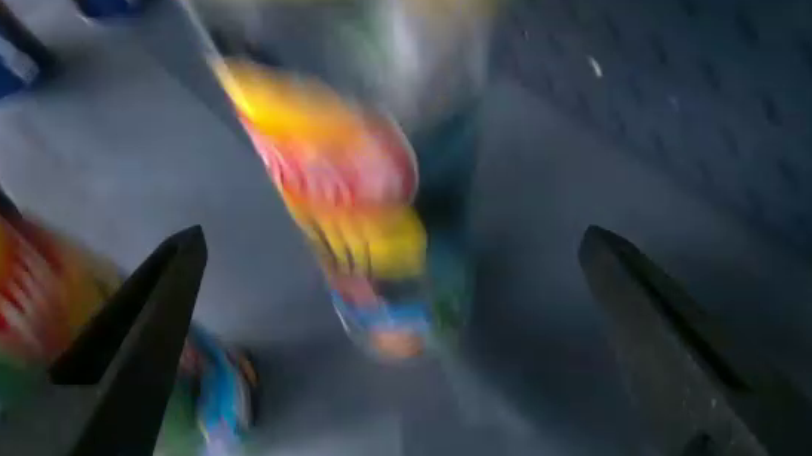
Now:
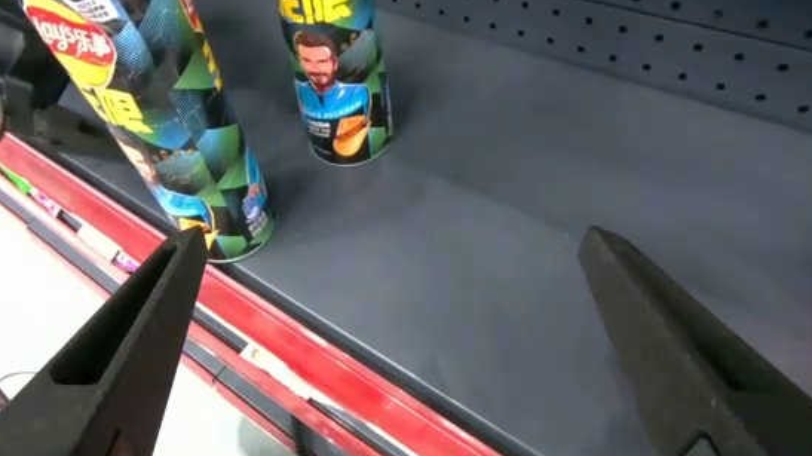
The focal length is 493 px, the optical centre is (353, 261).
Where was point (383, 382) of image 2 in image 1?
out of view
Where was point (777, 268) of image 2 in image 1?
out of view
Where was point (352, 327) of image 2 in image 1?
out of view
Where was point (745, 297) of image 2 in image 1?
out of view
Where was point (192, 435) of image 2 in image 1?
hidden
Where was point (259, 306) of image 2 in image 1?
out of view
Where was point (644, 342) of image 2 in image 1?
on the gripper
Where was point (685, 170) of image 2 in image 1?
out of view
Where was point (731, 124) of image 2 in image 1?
out of view
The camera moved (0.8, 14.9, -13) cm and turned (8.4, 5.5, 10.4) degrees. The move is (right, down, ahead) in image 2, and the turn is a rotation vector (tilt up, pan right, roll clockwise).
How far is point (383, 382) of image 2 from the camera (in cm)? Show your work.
In image 1: out of view, so can't triangulate
Depth by eye ≈ 27.6 cm
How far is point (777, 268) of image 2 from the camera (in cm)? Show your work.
In image 1: out of view, so can't triangulate
Depth by eye ≈ 28.2 cm
